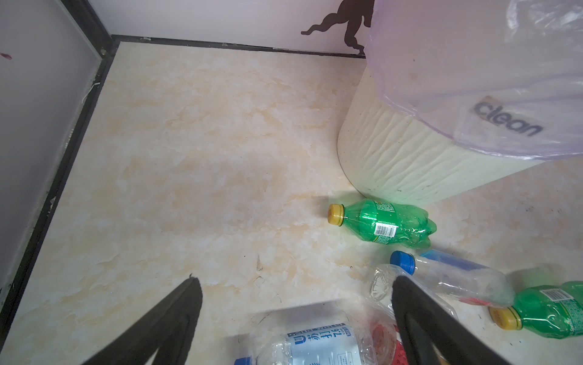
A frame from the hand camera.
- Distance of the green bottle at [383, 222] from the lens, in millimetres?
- about 292 mm
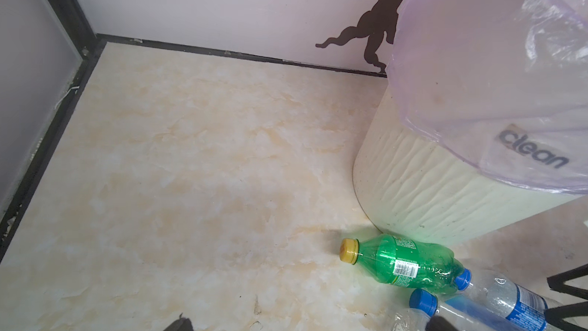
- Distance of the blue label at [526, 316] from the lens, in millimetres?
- about 322 mm
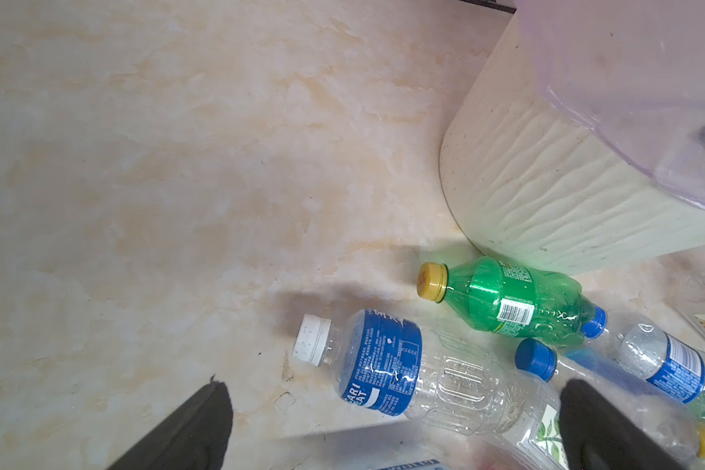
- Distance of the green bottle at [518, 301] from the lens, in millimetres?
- about 299 mm
